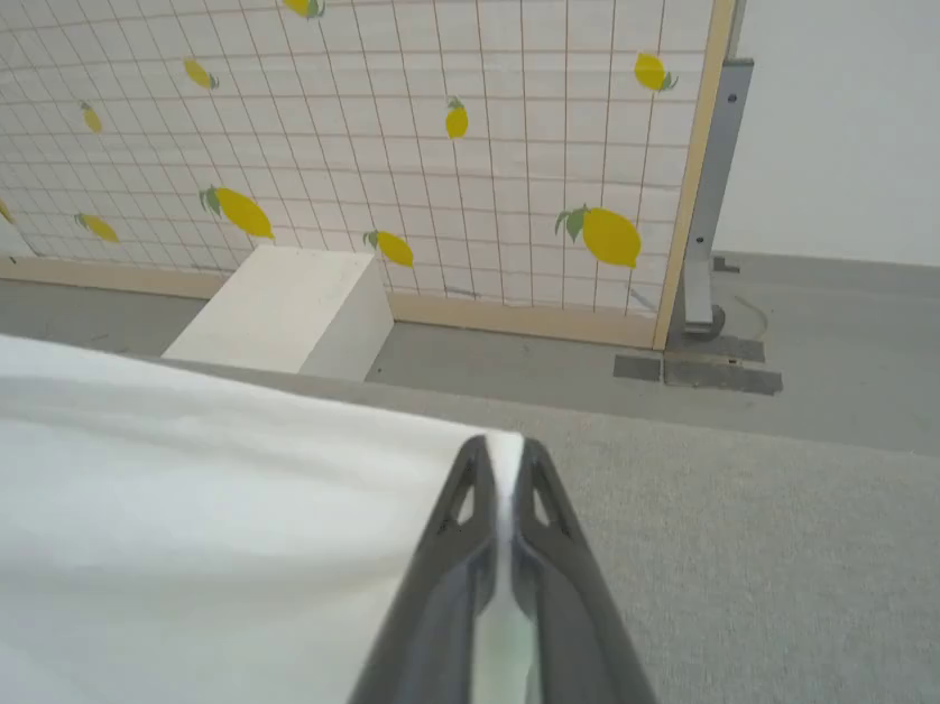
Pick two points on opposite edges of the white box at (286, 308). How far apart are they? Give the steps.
True size ≈ 28.9 cm
Edge pixels: (211, 300), (392, 320)
Size in pixels = sqrt((392 - 211)^2 + (320 - 300)^2) = 182 px
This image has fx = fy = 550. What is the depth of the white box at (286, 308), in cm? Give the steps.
Distance = focal length * true size / size in pixels = 550 * 28.9 / 182 = 87.3 cm
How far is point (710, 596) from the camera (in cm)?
26.6
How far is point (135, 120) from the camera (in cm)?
80.9
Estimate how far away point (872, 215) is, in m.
0.807
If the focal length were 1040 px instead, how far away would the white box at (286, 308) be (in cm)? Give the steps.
Distance = focal length * true size / size in pixels = 1040 * 28.9 / 182 = 165.1 cm
